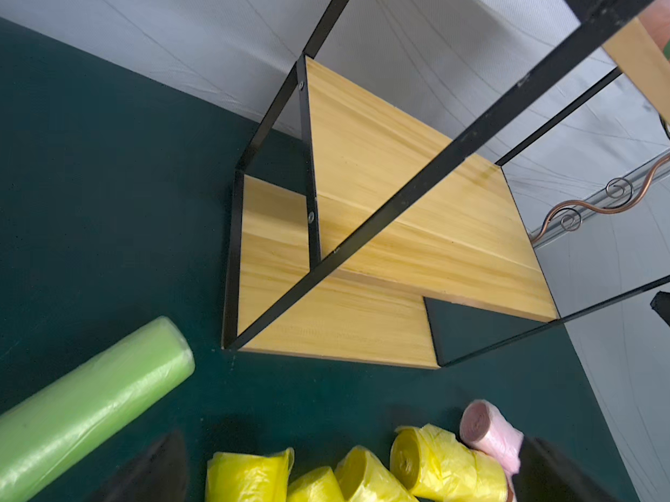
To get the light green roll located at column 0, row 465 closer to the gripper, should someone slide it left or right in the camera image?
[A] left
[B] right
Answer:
[B] right
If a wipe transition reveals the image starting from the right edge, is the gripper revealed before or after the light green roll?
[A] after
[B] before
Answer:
[B] before
